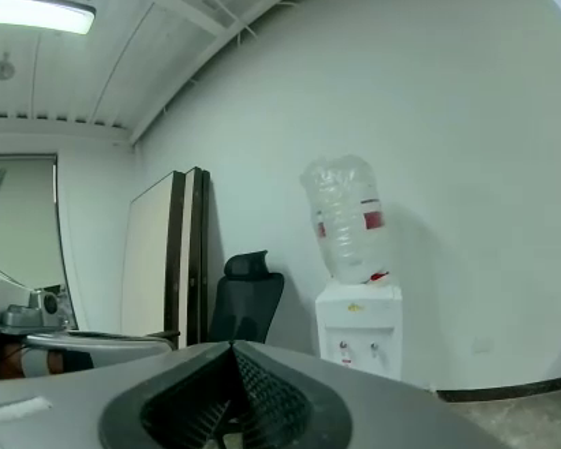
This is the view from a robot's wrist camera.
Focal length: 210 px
[request] From this vantage point, how far off is pixel (x=395, y=199)?
Options: 38.5 inches | 25.3 inches
[reply] 38.5 inches
[request] Can you tell how far pixel (x=168, y=83) is from the camera?
Options: 62.3 inches | 136.6 inches
[reply] 62.3 inches
[request] For pixel (x=118, y=307) and pixel (x=90, y=305), whose distance to the camera is larger?
Options: pixel (x=90, y=305) | pixel (x=118, y=307)
[reply] pixel (x=118, y=307)
[request] Give the 3D distance separating pixel (x=365, y=135) and pixel (x=186, y=302).
Options: 38.2 inches | 55.8 inches
[reply] 55.8 inches
[request] depth check: pixel (x=365, y=135) vs pixel (x=324, y=224), which is farther
Options: pixel (x=365, y=135) | pixel (x=324, y=224)
[reply] pixel (x=365, y=135)
[request] how far is it pixel (x=324, y=224) to pixel (x=90, y=305)
Options: 49.6 inches | 89.9 inches
[reply] 89.9 inches
